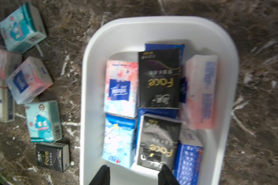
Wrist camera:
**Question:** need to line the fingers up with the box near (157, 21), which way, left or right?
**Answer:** right

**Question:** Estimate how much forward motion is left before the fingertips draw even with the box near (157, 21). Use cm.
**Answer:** 7.9

